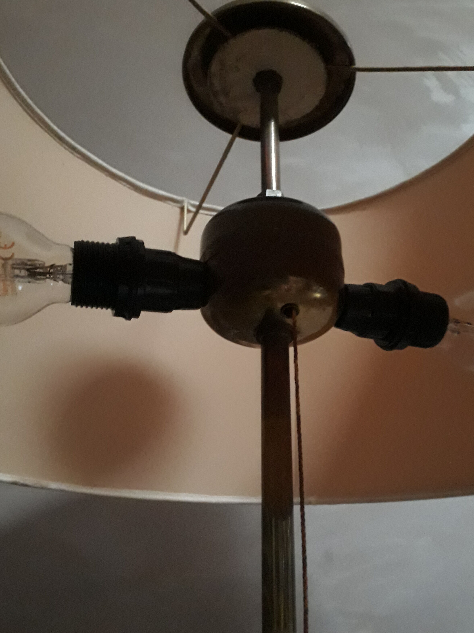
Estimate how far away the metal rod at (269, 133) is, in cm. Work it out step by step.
Edges: (268, 70), (268, 195)
Actual span ≈ 6.6 cm
Span in pixels = 195 - 70 = 125 px
Focal length ≈ 580 px
Distance = focal length · actual span / span in pixels = 580 · 6.6 / 125 = 30.6 cm
